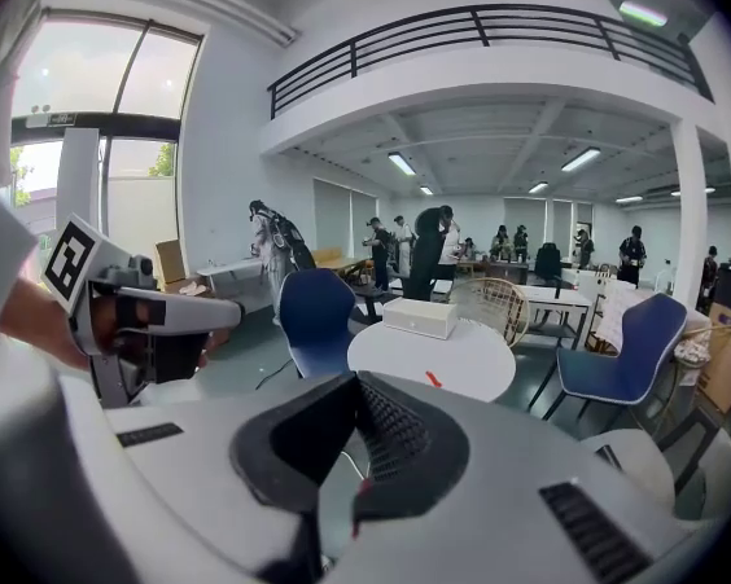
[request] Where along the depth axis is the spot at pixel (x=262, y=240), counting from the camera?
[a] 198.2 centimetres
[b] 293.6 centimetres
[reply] a
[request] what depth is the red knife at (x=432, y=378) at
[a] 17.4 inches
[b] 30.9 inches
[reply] a
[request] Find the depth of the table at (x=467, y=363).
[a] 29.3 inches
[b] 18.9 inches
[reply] b
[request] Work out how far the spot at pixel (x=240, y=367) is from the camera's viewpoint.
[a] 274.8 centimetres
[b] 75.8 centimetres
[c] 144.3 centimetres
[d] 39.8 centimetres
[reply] c
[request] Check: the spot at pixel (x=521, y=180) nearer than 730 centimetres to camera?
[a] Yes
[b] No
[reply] a
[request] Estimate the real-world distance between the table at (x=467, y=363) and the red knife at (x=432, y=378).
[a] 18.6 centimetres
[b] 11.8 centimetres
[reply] b
